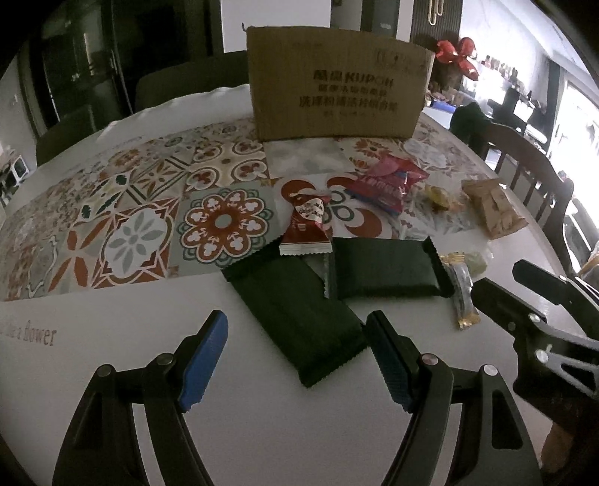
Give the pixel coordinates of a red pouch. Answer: 308,224
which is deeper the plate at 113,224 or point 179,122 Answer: Not in view.
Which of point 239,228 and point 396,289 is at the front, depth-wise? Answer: Point 396,289.
